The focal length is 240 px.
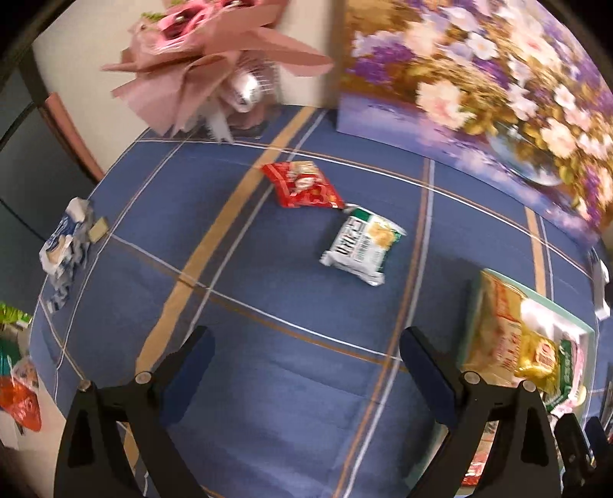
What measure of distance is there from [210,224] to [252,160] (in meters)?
0.121

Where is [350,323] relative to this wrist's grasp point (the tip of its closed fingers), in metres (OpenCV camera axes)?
(0.042, 0.022, 0.082)

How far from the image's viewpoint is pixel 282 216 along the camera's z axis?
10.64 inches

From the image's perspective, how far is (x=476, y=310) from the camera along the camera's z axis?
0.177 meters

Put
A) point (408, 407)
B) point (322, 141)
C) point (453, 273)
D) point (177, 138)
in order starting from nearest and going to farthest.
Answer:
point (408, 407) → point (453, 273) → point (322, 141) → point (177, 138)

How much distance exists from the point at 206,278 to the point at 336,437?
0.684 feet

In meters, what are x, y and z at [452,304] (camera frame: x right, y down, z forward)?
(0.154, 0.044, 0.210)

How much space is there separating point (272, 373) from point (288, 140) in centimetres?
32.5

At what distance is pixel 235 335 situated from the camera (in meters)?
0.213

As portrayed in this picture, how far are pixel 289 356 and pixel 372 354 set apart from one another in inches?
2.96

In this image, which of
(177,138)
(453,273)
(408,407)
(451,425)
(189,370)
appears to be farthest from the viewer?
(177,138)

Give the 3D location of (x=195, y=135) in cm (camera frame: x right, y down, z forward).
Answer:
(-21.5, -24.8, 37.5)

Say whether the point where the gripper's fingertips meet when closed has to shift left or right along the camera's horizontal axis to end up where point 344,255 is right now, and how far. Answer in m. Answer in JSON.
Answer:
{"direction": "right", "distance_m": 0.036}

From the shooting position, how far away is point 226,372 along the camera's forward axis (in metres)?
0.197

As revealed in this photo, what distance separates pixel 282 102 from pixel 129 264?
401 millimetres

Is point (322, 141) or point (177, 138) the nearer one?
point (322, 141)

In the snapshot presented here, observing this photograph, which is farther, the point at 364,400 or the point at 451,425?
the point at 364,400

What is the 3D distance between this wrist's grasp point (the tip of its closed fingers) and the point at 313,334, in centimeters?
8.5

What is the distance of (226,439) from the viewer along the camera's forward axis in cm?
16.6

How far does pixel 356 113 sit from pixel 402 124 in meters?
0.072

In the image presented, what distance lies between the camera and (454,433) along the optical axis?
0.042 meters

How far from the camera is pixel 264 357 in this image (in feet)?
0.665

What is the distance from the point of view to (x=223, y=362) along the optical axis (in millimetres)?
201

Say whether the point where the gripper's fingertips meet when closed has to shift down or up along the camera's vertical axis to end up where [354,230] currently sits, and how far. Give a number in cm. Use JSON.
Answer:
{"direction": "up", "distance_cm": 6.6}

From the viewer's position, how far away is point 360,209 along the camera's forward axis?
231 millimetres

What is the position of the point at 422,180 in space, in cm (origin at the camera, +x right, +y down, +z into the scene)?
(16.3, -11.4, 28.5)

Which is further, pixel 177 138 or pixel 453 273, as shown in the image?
pixel 177 138
